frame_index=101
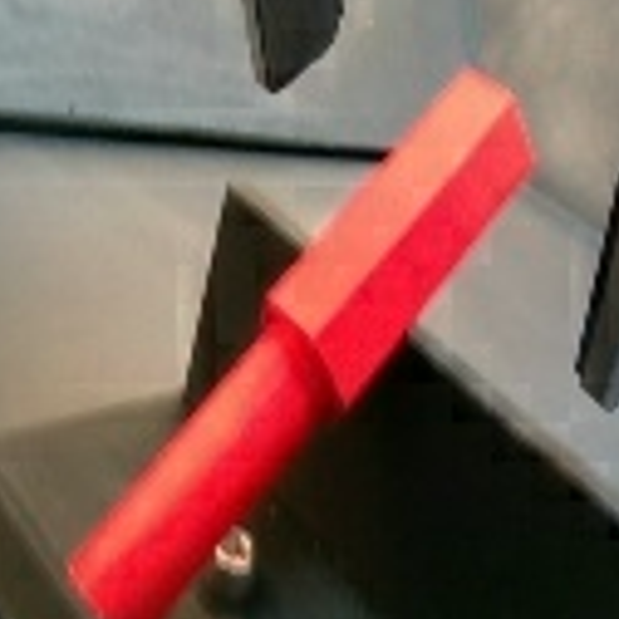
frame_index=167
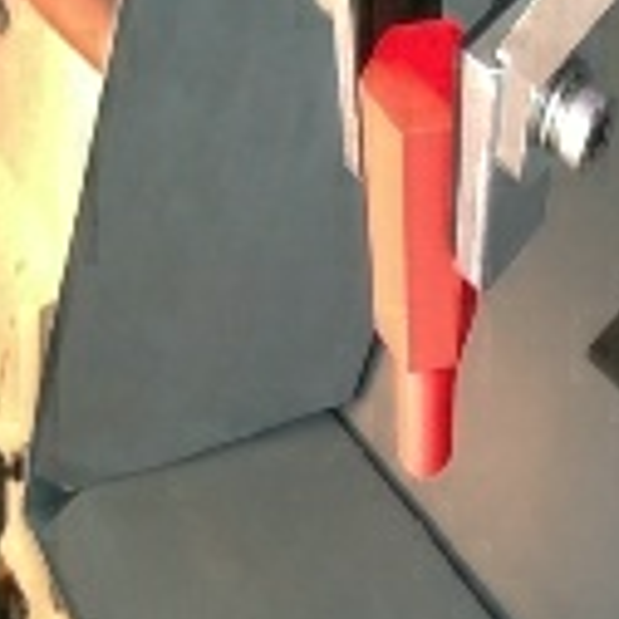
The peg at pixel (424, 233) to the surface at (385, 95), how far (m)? 0.021
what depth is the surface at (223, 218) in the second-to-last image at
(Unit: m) 0.180
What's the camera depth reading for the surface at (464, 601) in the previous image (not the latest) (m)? 0.141
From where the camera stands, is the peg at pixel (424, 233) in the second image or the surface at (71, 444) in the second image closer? peg at pixel (424, 233) in the second image
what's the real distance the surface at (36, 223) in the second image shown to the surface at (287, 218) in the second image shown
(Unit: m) 2.124
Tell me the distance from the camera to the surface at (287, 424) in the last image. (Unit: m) 0.565
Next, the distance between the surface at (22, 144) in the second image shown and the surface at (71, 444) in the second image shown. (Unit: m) 2.134
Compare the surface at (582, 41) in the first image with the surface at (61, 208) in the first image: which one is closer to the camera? surface at (61, 208) in the first image
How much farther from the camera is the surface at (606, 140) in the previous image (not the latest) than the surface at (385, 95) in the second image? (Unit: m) 0.409
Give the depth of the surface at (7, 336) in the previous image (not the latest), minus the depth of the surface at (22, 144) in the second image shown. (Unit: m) -2.327
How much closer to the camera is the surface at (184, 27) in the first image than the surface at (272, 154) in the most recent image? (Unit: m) 0.124
